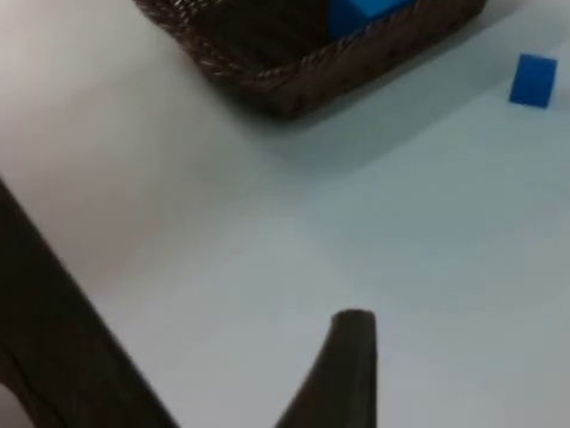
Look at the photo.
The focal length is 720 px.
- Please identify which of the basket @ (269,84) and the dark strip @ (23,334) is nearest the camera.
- the basket
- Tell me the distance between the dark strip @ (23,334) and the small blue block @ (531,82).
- 102.5 cm
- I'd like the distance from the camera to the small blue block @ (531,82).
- 55.1 cm
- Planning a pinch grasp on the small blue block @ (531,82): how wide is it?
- 3.0 cm
